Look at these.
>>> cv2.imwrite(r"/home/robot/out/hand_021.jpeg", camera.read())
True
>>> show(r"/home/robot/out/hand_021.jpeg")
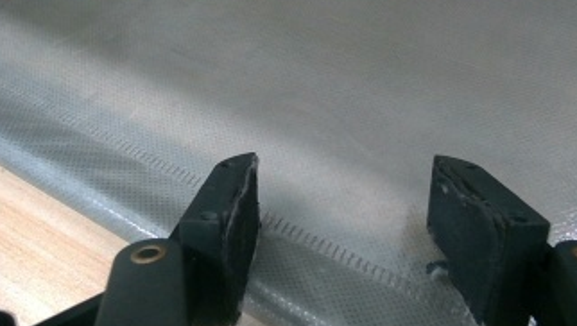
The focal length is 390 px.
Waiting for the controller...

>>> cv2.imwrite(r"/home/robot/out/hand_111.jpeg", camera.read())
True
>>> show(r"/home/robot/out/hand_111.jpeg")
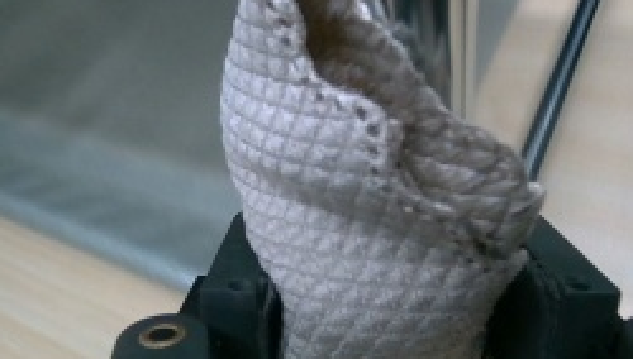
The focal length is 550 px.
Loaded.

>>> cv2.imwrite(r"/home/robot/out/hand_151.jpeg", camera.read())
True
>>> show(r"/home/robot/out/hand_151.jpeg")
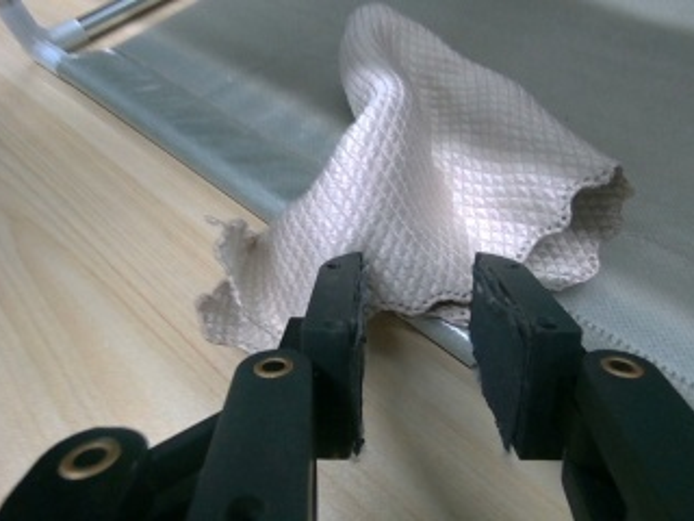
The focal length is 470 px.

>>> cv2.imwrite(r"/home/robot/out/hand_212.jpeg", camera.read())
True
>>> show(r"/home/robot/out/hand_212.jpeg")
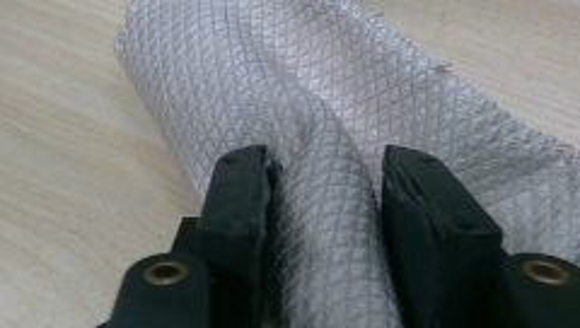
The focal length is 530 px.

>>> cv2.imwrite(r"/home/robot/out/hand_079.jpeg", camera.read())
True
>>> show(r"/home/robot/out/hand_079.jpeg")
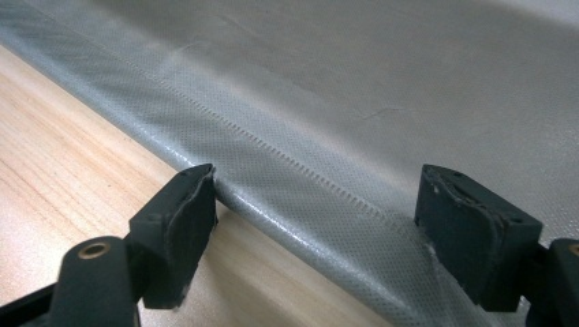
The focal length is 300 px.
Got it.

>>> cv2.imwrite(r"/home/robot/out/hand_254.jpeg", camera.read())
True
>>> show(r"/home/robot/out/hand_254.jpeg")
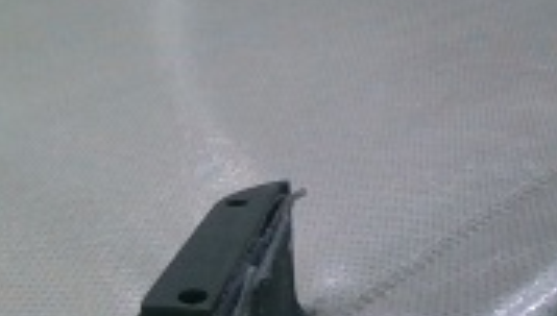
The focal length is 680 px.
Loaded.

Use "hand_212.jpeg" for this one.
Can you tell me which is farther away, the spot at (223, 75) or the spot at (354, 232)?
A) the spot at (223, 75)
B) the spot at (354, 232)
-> A)
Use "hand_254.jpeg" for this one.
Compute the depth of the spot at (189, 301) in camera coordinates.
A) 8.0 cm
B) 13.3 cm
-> A)
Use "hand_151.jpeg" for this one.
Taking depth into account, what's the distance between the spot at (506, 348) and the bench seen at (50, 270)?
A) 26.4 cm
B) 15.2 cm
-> B)
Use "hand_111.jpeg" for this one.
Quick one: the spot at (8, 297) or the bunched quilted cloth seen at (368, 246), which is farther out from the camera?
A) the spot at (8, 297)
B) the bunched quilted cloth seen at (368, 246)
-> A)
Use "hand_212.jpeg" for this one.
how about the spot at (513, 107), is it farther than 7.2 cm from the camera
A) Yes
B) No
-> A)
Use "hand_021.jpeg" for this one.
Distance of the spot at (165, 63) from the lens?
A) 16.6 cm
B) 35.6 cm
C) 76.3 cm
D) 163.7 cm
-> A)
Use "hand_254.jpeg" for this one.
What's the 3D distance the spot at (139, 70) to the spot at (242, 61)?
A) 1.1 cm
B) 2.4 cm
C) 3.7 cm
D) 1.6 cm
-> C)
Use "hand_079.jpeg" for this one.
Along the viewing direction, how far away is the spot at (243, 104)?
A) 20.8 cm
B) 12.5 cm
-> B)
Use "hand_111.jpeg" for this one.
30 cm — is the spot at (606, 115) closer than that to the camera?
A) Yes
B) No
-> A)
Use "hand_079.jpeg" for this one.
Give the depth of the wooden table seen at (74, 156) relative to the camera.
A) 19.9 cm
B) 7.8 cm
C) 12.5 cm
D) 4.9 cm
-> C)
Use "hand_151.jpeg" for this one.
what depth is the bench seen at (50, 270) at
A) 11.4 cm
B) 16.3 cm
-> B)
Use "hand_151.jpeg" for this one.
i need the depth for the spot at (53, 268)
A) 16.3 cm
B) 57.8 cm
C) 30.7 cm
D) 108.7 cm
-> A)
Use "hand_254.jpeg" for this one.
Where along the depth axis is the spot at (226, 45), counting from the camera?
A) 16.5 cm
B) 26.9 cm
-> B)
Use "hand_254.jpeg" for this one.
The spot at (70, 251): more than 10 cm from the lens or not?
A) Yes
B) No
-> A)
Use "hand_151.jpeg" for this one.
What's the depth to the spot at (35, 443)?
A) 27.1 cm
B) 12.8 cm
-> B)
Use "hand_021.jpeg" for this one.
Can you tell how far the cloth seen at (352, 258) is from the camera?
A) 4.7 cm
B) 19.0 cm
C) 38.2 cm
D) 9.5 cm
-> D)
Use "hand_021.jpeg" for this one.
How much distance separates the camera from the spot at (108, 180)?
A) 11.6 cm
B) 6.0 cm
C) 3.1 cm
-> A)
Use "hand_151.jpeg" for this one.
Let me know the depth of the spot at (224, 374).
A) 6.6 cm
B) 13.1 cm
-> B)
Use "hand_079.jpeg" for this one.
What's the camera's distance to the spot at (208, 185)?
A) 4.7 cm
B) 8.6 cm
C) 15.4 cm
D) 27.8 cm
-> B)
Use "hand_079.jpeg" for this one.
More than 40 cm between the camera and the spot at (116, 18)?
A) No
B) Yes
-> A)
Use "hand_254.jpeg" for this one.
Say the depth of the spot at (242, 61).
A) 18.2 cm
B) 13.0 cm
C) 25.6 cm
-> C)
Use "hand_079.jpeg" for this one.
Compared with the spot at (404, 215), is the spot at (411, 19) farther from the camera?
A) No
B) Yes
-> B)
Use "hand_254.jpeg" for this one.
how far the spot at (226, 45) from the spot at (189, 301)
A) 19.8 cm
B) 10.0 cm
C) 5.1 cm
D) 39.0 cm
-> A)
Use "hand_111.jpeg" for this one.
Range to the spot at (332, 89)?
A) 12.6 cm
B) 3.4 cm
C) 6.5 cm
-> C)
